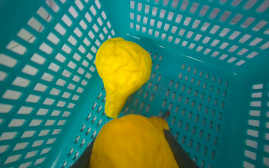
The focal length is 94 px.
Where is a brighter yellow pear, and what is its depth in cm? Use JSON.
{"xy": [122, 69], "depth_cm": 8.8}
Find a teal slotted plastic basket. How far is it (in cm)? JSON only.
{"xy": [204, 87], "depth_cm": 14.0}
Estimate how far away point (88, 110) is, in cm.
14.0
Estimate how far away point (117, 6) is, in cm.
13.2
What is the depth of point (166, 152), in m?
0.07
